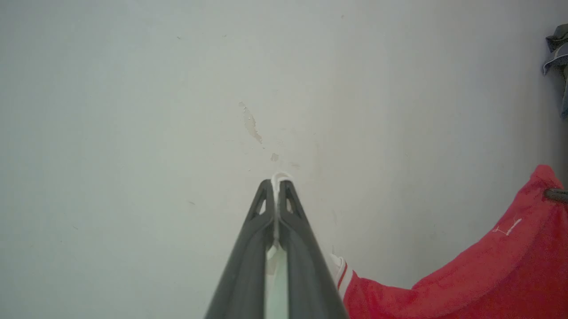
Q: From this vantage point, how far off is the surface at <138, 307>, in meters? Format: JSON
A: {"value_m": 0.405}
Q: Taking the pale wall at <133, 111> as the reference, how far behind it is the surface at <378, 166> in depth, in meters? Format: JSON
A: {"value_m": 0.095}
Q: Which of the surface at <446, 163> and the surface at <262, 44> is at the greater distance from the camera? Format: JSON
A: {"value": "surface at <446, 163>"}
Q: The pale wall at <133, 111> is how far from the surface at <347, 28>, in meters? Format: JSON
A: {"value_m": 0.459}
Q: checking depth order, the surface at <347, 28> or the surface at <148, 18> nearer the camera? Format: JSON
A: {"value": "surface at <148, 18>"}
